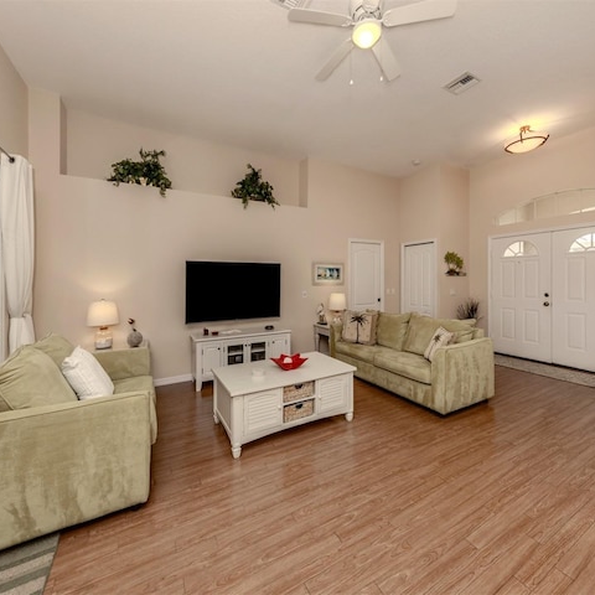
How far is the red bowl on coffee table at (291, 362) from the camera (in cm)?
277.9
